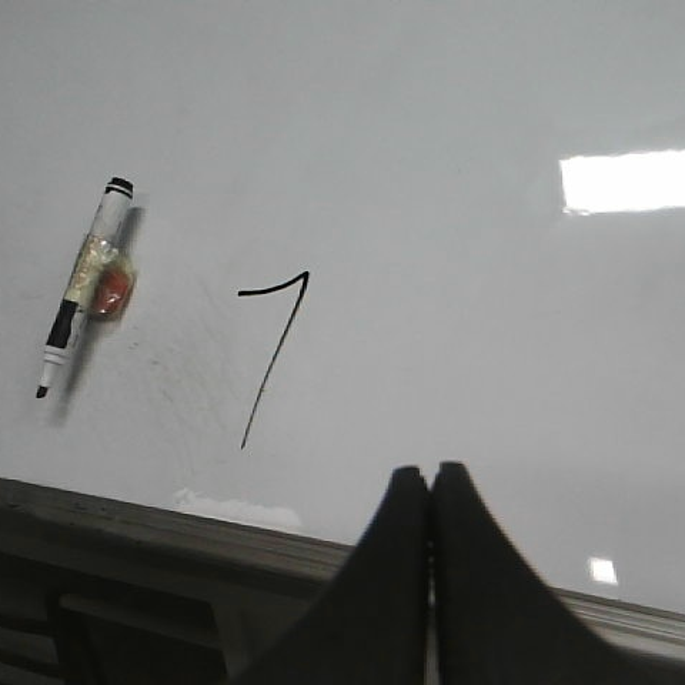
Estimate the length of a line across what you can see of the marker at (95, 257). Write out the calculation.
Actual size ≈ 13.6 cm
Opposite edges: (38, 397), (127, 181)
Size in the image = √((127 - 38)² + (397 - 181)²) = 234 px
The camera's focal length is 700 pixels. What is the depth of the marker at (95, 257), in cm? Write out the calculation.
Depth = focal length · actual size / size in the image = 700 · 13.6 / 234 = 40.7 cm
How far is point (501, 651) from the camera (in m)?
0.065
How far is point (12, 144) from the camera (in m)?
0.494
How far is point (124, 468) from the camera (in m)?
0.391
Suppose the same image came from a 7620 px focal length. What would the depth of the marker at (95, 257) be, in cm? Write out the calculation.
Depth = focal length · actual size / size in the image = 7620 · 13.6 / 234 = 442.9 cm
